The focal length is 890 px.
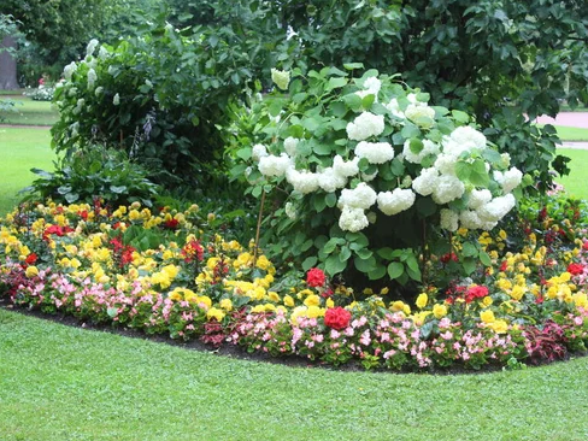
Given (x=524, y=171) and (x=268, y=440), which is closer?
(x=268, y=440)

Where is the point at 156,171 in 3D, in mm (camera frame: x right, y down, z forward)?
(-1359, -481, 8767)

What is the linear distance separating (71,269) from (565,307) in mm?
3059

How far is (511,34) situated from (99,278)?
130 inches

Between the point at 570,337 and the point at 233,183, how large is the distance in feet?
16.4

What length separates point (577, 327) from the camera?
498 cm

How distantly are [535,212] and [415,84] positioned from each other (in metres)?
2.17

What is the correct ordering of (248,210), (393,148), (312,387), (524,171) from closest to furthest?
(312,387)
(393,148)
(524,171)
(248,210)

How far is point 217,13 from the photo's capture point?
737cm

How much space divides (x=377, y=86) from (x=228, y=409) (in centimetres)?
230

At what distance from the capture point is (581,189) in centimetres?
1292

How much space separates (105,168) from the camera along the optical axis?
8.02m

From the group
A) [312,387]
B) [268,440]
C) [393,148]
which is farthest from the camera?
[393,148]

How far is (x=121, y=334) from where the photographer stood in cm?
511

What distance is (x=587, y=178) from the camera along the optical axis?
14.4m

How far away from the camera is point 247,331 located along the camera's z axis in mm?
4823

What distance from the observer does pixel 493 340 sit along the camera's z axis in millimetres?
4689

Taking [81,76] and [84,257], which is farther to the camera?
[81,76]

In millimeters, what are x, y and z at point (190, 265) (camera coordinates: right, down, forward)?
(-659, 289, 5689)

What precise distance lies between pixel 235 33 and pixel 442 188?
10.1 feet

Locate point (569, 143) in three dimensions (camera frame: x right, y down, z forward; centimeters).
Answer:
(712, -198, 2295)

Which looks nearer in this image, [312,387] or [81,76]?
[312,387]

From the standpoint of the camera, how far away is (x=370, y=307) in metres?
4.88
